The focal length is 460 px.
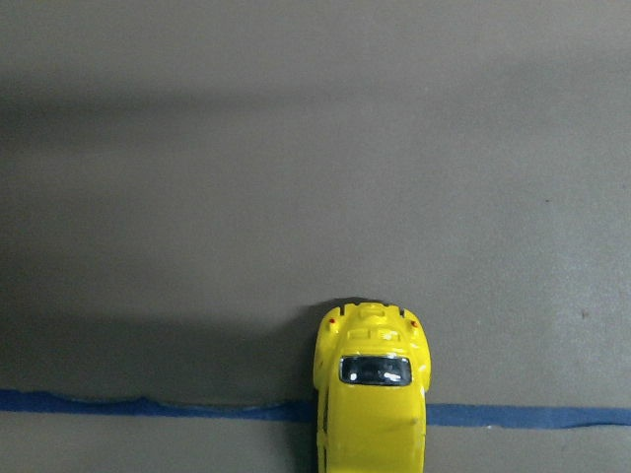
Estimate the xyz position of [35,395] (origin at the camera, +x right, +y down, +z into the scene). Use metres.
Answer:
(-0.129, 0.074, 0.208)

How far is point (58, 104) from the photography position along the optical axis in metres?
0.207

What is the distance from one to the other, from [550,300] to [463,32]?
123 millimetres

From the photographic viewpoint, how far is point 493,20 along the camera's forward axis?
0.198 metres

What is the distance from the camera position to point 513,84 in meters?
0.198

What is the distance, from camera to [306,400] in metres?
0.203

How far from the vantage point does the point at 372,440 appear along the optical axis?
0.161 metres

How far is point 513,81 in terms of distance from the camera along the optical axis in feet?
0.651

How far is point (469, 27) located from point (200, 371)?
193 mm

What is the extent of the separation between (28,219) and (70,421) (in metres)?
0.094

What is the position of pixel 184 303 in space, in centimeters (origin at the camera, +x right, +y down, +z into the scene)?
(-5.9, 3.1, 20.5)

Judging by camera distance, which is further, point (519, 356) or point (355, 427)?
point (519, 356)

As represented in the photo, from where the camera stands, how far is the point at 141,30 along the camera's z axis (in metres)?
0.205

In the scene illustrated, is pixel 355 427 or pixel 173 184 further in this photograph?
pixel 173 184

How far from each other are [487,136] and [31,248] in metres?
0.211

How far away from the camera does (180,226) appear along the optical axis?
20.5 cm

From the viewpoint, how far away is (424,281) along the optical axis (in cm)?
20.1

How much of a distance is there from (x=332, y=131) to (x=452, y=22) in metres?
0.070

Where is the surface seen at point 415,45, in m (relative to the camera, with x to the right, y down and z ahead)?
(0.043, -0.083, 0.200)

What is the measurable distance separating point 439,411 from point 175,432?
0.389 feet

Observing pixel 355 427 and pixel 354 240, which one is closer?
pixel 355 427
